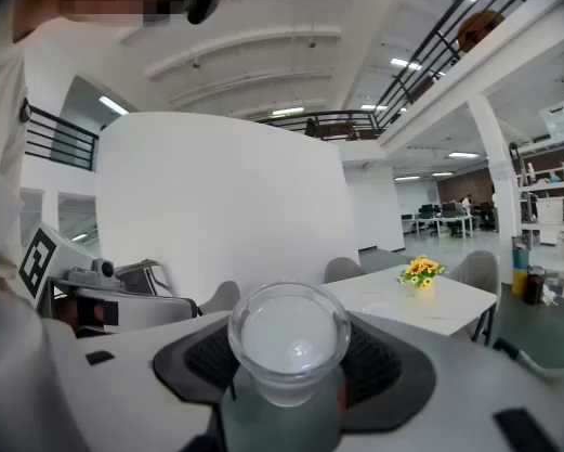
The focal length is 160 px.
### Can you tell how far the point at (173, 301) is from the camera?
It's about 12.0 centimeters away.

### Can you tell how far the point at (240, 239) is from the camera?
It's about 183.2 centimeters away.

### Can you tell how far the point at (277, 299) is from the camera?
It's about 8.0 centimeters away.

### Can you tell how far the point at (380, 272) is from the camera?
It's about 98.0 centimeters away.

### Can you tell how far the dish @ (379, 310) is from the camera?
It's about 58.5 centimeters away.

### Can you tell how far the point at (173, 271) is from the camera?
It's about 185.1 centimeters away.

